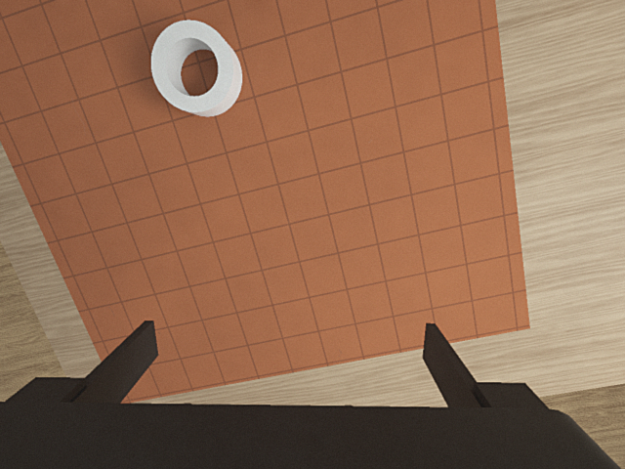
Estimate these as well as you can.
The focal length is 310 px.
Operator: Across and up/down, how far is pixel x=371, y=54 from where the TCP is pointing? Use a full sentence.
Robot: Aiming the tool tip at pixel x=371, y=54 without moving forward requires 4.5 cm right and 13.1 cm up.
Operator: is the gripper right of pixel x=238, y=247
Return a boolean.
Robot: true
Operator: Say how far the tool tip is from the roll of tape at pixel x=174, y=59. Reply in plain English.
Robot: Distance from the fingertips to the roll of tape at pixel x=174, y=59: 18.2 cm.
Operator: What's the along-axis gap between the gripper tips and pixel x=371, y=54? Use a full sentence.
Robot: The forward offset of pixel x=371, y=54 from the gripper's fingertips along the approach axis is 11.1 cm.
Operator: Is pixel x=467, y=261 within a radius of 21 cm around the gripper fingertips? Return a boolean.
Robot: true
